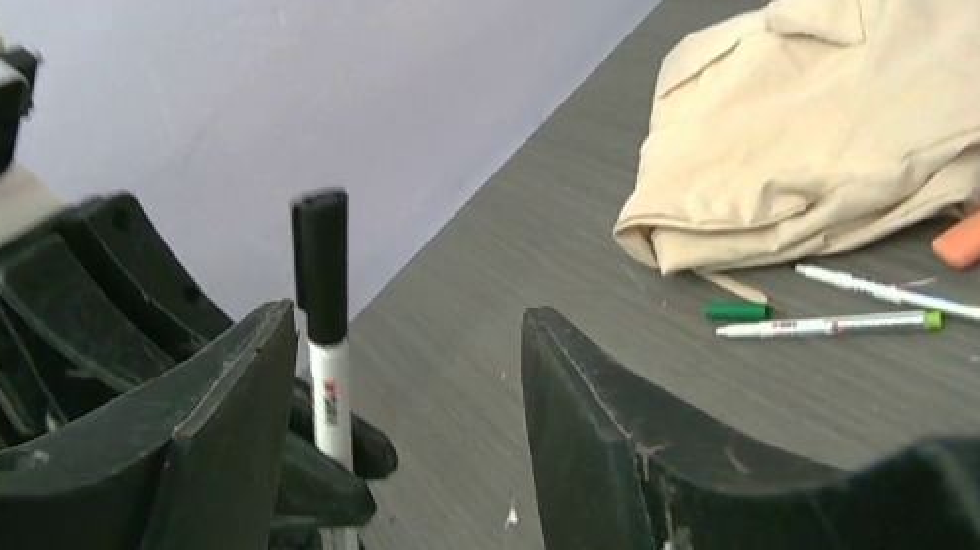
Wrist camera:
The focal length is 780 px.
Find the true width of the black cap.
Answer: 13 mm.
Work out how far the black cap is from the camera's viewpoint.
Options: 183 mm | 390 mm | 828 mm | 86 mm
Answer: 183 mm
Quick one: depth of the green stub near (728, 312)?
Options: 520 mm | 76 mm | 274 mm | 144 mm
Answer: 520 mm
What's the 3D distance the beige cloth near (846, 111) to the green stub near (728, 312)?
Options: 114 mm | 57 mm | 81 mm | 162 mm
Answer: 162 mm
